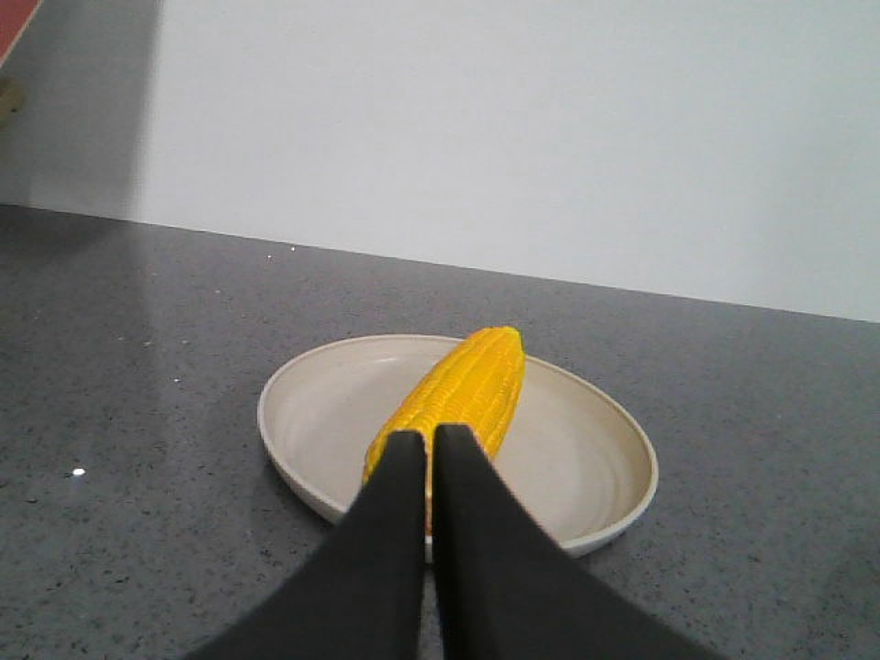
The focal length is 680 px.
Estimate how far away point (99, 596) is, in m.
0.24
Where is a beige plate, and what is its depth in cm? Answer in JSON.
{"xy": [593, 455], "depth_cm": 35.8}
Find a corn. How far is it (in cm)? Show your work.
Position in the image: (462, 392)
Endpoints: (415, 387), (496, 453)
Size in pixels = √((496 − 415)² + (453 − 387)²) = 104 px
Physical size ≈ 5.1 cm
Depth = focal length × physical size / size in pixels = 680 × 5.1 / 104 = 33.3 cm
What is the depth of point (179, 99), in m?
0.65
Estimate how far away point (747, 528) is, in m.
0.32
